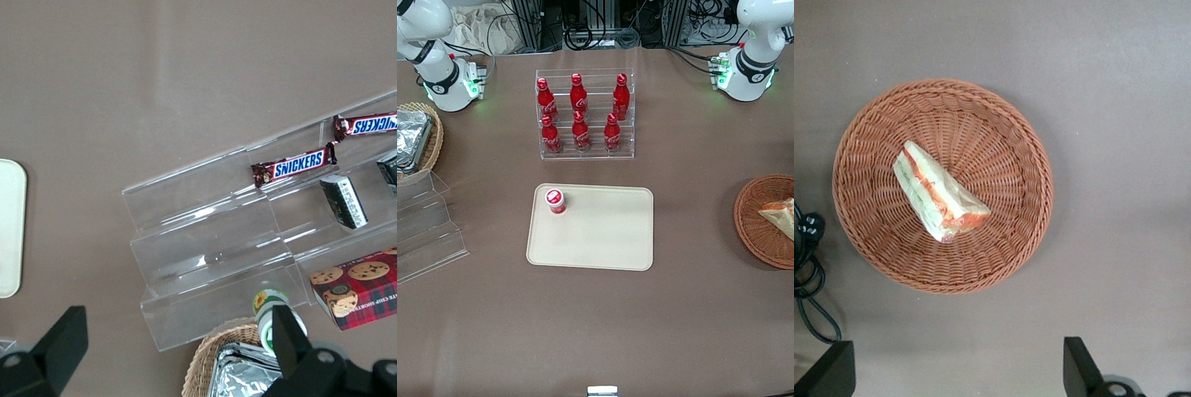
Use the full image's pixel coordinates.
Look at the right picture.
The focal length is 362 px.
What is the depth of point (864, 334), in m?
0.605
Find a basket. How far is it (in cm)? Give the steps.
Pixel: (1008, 142)
Edge pixels: (832, 186), (1052, 186)
Apparent span = 1052 - 832 = 220 px
Actual span ≈ 29.4 cm
Depth = focal length · actual span / apparent span = 362 · 29.4 / 220 = 48.4 cm
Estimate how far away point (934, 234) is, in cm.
42.8
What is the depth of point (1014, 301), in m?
0.589
